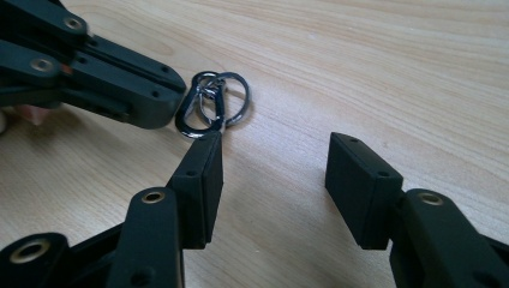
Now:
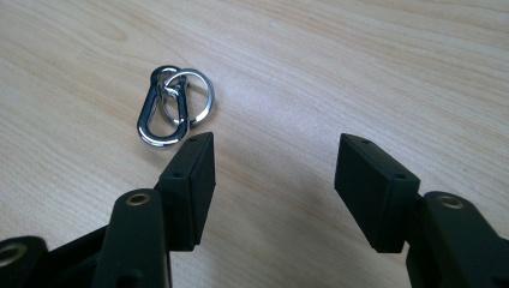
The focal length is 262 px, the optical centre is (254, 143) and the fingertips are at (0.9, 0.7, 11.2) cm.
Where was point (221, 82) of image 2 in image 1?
[258, 87]
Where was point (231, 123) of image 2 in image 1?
[265, 122]
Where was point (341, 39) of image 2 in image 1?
[380, 46]
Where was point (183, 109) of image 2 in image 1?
[219, 107]
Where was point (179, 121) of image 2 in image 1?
[215, 119]
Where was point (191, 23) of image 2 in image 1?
[233, 39]
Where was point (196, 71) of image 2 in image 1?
[234, 75]
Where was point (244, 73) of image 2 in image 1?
[281, 79]
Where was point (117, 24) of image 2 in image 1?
[166, 42]
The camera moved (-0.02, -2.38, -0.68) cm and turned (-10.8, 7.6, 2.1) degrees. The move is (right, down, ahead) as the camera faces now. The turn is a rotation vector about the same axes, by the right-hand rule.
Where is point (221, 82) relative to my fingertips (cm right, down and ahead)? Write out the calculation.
Match in image 1: (258, 87)
Lens distortion: small
With the camera's turn undone = (258, 87) rotated by (10.8, -7.6, -2.1) degrees = (219, 32)
Shift in y = 32 - 82 = -50 px
Pixels from centre = 32 - 143 = -111 px
Depth = (focal length * move down - pixels from centre * move ahead) / shift = (262 * (-2.38) - (-111) * (-0.68)) / (-50) = (-623.56 - 75.48) / (-50) = -699.04 / (-50) = 14.0 cm
Right of the camera = (x - centre x) * depth / focal length = (221 - 254) * 14.0 / 262 = -1.8 cm
Down from the camera = (y - centre y) * depth / focal length = (82 - 143) * 14.0 / 262 = -3.3 cm
From the fingertips = (right, down, depth) - fingertips = (-1.8, -3.3, 14.0) - (0.9, 0.7, 11.2) = (-2.7, -4.0, 2.8) cm
Between the fingers? no
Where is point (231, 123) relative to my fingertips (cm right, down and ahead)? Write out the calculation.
Match in image 1: (265, 122)
Lens distortion: small
With the camera's turn undone = (265, 122) rotated by (10.8, -7.6, -2.1) degrees = (228, 71)
Shift in y = 71 - 123 = -52 px
Pixels from centre = 71 - 143 = -72 px
Depth = (focal length * move down - pixels from centre * move ahead) / shift = (262 * (-2.38) - (-72) * (-0.68)) / (-52) = (-623.56 - 48.96) / (-52) = -672.52 / (-52) = 12.9 cm
Right of the camera = (x - centre x) * depth / focal length = (231 - 254) * 12.9 / 262 = -1.1 cm
Down from the camera = (y - centre y) * depth / focal length = (123 - 143) * 12.9 / 262 = -1.0 cm
From the fingertips = (right, down, depth) - fingertips = (-1.1, -1.0, 12.9) - (0.9, 0.7, 11.2) = (-2.0, -1.7, 1.7) cm
Between the fingers? no
